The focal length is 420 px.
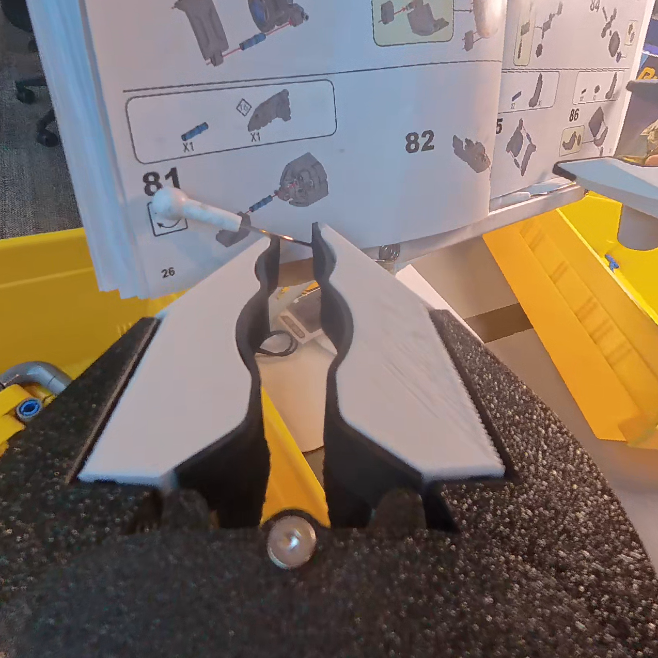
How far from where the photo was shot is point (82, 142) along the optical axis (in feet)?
0.328

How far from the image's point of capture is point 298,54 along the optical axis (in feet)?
0.382

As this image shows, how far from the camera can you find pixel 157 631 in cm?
4.8

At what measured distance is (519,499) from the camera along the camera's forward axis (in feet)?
0.219

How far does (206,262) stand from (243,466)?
74mm

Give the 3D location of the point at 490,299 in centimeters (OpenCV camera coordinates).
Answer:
(16.7, -3.6, 44.9)

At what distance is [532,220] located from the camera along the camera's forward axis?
43.3cm

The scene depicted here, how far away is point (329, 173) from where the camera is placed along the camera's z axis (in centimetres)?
13.7

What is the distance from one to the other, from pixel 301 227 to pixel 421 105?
63 millimetres

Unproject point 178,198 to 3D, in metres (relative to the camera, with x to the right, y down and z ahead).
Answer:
(-0.043, -0.038, 0.111)

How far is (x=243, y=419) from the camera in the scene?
0.073 m

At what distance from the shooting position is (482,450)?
0.072 metres

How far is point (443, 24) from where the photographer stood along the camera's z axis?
0.447 ft

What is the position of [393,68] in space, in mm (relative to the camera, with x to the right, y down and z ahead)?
(21, -90, 133)

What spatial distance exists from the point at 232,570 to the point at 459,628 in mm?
26
